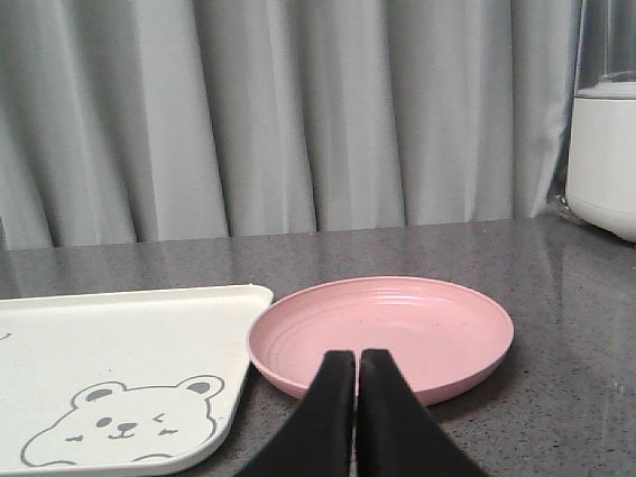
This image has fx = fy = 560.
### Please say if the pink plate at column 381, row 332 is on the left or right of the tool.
right

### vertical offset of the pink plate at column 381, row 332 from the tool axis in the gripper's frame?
Down 15.4 cm

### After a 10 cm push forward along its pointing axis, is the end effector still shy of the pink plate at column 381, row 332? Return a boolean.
True

